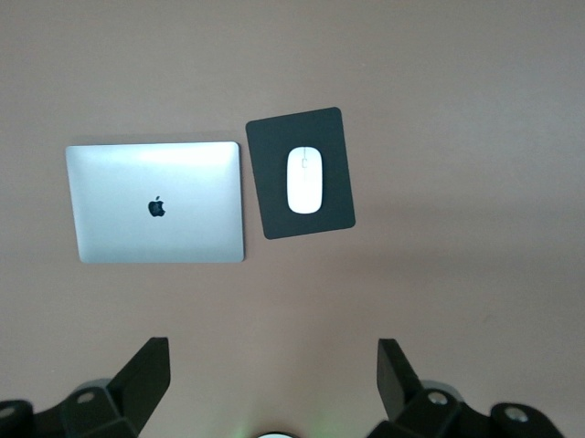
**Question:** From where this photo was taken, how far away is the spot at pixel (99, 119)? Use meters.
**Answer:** 0.605 meters

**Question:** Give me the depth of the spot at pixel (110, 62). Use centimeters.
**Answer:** 58.8 centimeters

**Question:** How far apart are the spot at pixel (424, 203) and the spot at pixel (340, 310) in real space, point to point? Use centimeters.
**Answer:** 24.5 centimeters

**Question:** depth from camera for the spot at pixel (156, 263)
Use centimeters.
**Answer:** 64.8 centimeters

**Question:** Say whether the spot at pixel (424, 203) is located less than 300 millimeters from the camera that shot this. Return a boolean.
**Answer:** false

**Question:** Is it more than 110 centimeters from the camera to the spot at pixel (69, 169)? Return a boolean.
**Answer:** false

